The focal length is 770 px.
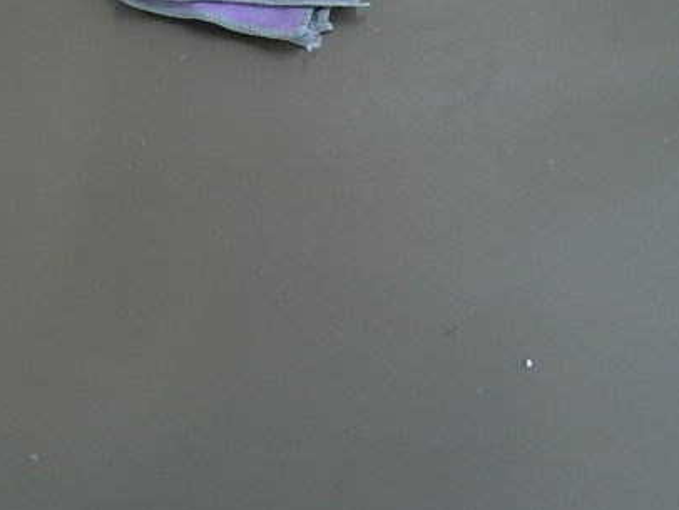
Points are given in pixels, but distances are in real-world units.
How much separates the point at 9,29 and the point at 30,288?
148mm

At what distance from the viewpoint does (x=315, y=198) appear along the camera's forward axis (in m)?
0.388

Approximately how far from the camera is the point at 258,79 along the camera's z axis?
0.404m

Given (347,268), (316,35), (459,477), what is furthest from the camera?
(316,35)

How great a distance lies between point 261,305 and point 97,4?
0.192m

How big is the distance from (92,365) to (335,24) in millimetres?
218

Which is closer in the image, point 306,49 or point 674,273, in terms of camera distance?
point 674,273

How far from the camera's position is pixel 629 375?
0.370 m

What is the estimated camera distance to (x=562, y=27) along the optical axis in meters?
0.419

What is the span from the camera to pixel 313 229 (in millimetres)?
383

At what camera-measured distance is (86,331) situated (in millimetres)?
364

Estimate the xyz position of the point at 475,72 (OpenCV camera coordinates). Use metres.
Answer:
(0.070, -0.095, 0.410)

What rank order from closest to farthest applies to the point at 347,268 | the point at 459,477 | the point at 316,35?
the point at 459,477 < the point at 347,268 < the point at 316,35

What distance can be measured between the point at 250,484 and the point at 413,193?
0.161 m

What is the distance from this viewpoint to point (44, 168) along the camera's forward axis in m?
0.386

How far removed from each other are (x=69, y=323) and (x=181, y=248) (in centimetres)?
6.5

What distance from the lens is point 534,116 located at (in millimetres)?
405

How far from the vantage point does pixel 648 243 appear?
1.274 feet

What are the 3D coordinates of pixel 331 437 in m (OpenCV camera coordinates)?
(-0.004, 0.084, 0.356)

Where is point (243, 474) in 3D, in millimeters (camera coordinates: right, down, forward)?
(-44, 100, 350)

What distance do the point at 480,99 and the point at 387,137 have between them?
5.3 centimetres

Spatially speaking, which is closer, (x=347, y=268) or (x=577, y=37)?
(x=347, y=268)
